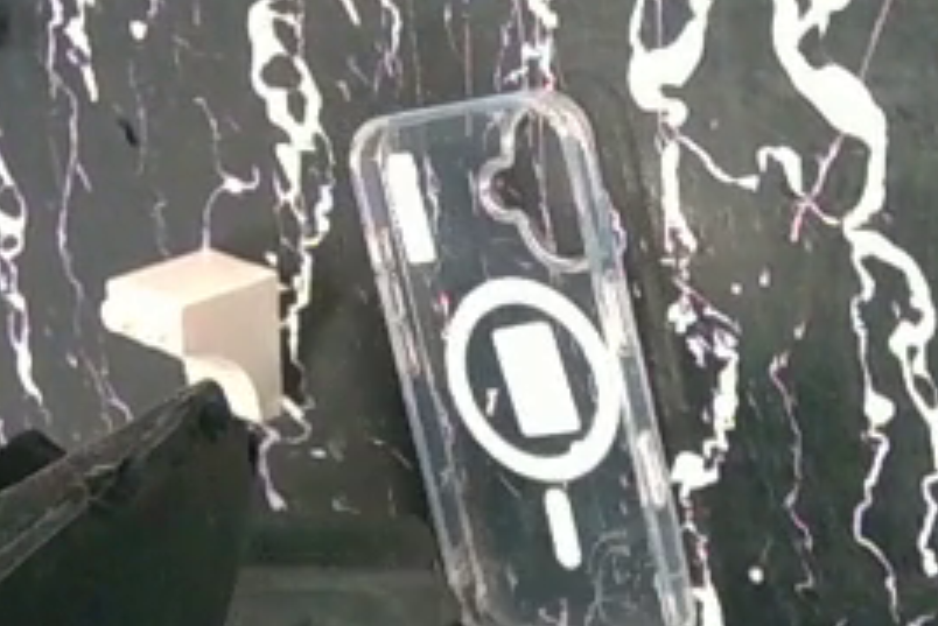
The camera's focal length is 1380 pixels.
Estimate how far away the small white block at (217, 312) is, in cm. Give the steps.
Real size ≈ 3.7 cm
Endpoints: (182, 365), (250, 264)
Apparent size = √((250 − 182)² + (365 − 264)²) = 122 px
Distance from the camera = focal length × real size / apparent size = 1380 × 3.7 / 122 = 41.9 cm
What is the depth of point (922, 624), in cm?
31.9
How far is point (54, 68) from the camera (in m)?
0.450
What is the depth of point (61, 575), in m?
0.099
